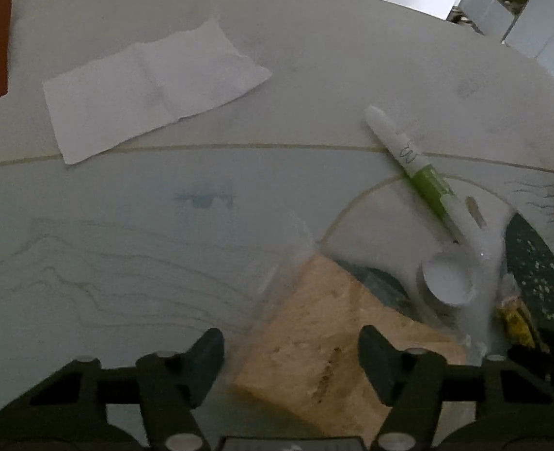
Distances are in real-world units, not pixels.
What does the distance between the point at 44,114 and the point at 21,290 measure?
141 millimetres

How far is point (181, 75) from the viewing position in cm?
26.8

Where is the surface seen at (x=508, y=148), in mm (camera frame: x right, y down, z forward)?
(235, -83, 311)

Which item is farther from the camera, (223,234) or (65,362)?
(223,234)

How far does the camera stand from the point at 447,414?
168mm

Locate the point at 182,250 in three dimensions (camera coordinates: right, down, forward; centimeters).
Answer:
(-5.3, 1.3, 19.6)

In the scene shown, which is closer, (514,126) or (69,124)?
(69,124)

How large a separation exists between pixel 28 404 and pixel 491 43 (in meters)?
0.656

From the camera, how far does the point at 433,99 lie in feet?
1.046

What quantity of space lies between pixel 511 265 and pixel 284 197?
0.180 meters

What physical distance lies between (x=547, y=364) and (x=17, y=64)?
477 millimetres

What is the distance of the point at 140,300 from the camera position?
0.178 m

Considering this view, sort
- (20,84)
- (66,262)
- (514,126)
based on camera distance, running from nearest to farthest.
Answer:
(66,262) → (20,84) → (514,126)

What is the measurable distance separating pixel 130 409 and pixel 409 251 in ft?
0.615

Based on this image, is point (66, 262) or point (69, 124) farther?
point (69, 124)

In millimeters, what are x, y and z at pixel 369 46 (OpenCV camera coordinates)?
(95, -191, 344)

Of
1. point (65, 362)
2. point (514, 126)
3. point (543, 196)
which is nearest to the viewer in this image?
point (65, 362)

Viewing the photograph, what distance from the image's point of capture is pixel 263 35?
317mm

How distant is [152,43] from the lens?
0.940ft

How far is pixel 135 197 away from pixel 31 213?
2.80 inches

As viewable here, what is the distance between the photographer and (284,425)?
0.519 feet

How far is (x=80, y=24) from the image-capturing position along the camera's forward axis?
29.5 centimetres

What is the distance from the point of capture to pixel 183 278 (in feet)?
0.618
